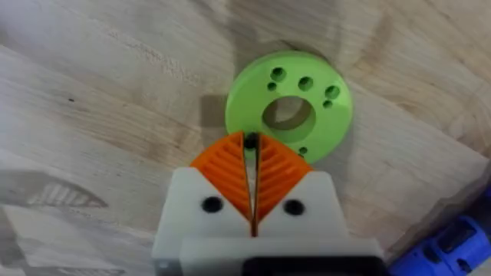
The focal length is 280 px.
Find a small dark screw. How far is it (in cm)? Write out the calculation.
Location: (212, 204)
Endpoints: (201, 204), (222, 204)
Span in the image = 222 - 201 = 21 px
Physical span ~ 1.1 cm
Distance = focal length * physical span / span in the image = 280 * 1.1 / 21 = 14.7 cm
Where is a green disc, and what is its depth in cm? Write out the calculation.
Location: (290, 73)
Endpoints: (235, 80), (350, 123)
Span in the image = sqrt((350 - 235)**2 + (123 - 80)**2) = 123 px
Physical span ~ 8.6 cm
Distance = focal length * physical span / span in the image = 280 * 8.6 / 123 = 19.6 cm
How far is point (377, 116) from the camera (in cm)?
21.9
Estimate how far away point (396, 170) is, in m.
0.248
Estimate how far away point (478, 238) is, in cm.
24.6
